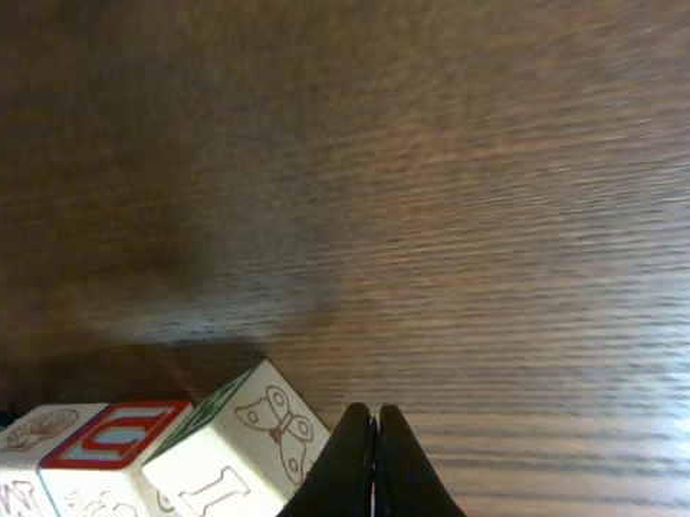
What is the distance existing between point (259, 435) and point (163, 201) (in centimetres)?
6.6

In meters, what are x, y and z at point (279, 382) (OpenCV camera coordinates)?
(-0.018, 0.035, 0.132)

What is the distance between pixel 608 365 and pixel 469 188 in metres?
0.05

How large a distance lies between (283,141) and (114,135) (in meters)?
0.05

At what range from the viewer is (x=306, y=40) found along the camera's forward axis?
10.5cm

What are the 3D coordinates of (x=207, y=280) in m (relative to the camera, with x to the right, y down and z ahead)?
(-0.038, 0.006, 0.132)

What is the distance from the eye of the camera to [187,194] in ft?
0.41

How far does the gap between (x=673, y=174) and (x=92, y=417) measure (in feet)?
0.56

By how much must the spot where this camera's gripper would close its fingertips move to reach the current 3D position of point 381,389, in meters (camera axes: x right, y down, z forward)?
(0.005, 0.001, 0.033)

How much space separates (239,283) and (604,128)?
3.79 inches

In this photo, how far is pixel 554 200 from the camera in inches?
3.95

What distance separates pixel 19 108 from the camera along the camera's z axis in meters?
0.13

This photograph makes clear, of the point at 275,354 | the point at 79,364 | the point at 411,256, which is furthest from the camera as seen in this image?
the point at 79,364

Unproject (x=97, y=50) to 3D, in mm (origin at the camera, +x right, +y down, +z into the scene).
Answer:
(-62, -52, 120)

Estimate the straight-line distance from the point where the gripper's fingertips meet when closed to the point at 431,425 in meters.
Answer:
0.04

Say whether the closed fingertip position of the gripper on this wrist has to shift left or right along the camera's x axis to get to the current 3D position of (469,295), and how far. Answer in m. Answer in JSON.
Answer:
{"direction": "right", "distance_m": 0.025}

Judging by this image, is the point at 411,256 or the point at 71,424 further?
the point at 71,424

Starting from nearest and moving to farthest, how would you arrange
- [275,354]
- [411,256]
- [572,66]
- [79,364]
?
[572,66] → [411,256] → [275,354] → [79,364]

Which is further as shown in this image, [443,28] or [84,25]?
[84,25]

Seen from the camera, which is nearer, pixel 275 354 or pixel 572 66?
pixel 572 66

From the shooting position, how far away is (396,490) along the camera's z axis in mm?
60

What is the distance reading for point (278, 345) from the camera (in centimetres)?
13.2

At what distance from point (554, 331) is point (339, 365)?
2.22 inches

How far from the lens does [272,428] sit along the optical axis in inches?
4.71

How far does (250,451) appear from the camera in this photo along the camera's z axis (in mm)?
111

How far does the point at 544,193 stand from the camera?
0.330 ft

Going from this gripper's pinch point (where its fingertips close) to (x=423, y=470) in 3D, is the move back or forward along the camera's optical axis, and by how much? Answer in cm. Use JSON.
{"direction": "back", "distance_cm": 2.9}
